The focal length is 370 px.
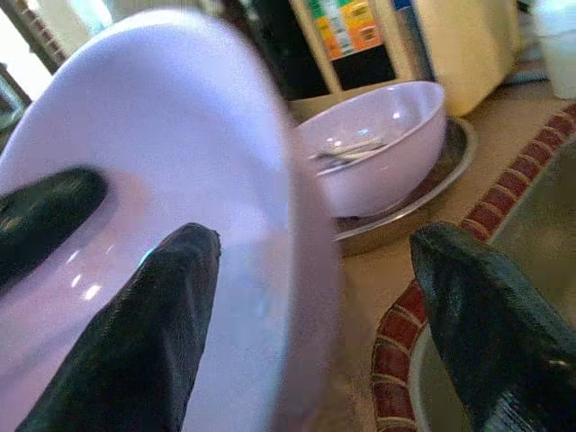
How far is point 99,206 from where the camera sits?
0.15m

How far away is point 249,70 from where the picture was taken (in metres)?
0.08

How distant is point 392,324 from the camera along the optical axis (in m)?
0.19

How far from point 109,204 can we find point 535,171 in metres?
0.27

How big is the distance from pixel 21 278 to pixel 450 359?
153 mm

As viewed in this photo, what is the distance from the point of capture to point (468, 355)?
0.07 metres

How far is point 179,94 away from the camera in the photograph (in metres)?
0.12

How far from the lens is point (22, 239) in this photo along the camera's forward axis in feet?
0.42

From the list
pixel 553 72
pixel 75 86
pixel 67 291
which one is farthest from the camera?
pixel 553 72

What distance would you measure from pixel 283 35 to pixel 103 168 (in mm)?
304

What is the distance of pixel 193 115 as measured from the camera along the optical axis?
0.12 meters

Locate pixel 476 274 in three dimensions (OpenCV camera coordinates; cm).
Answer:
(3.7, 1.2, 6.9)

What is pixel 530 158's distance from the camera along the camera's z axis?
0.26 m

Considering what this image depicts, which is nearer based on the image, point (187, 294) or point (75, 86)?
point (187, 294)

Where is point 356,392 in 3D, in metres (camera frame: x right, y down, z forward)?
(0.033, 0.086, 0.171)

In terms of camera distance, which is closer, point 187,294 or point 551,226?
point 187,294

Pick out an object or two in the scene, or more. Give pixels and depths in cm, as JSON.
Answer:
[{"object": "bowl", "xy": [180, 180], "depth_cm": 14.6}]

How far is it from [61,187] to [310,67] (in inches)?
12.19
